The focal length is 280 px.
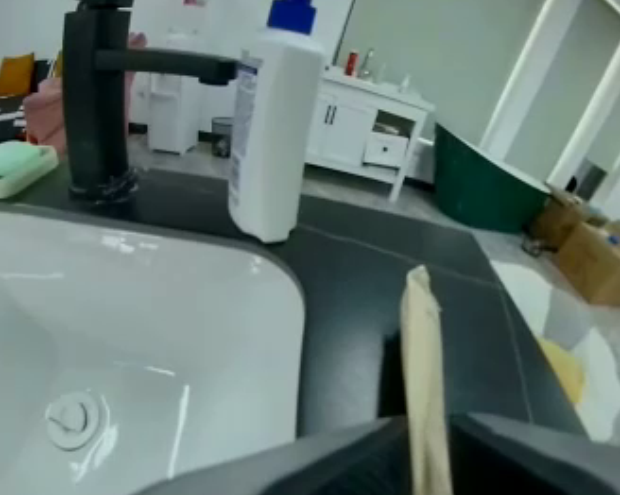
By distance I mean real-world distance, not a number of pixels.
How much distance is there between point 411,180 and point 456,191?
0.516 meters

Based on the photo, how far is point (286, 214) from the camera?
0.200 meters

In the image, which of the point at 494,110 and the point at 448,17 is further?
the point at 494,110

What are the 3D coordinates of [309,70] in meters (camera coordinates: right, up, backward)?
(-0.006, 0.093, -0.146)

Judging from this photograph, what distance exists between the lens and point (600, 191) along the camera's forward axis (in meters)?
2.192

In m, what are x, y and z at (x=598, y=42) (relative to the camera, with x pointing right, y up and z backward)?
(2.397, 2.107, -1.476)

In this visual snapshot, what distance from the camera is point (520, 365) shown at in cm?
13.7

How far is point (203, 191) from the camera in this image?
0.256 metres

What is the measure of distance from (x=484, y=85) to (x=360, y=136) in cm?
129.3

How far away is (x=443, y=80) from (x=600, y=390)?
2432 millimetres

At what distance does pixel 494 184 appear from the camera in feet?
5.690

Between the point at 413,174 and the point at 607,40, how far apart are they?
2.429m

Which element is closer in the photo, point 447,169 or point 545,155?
point 447,169

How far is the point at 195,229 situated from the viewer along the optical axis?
212 millimetres

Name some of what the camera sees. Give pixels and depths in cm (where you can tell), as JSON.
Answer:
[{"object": "white sink", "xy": [31, 348]}, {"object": "dark counter", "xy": [350, 271], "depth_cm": 19.7}]

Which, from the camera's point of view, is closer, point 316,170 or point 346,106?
point 346,106

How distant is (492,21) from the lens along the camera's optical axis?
1697 millimetres

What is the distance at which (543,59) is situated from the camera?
5.594 feet
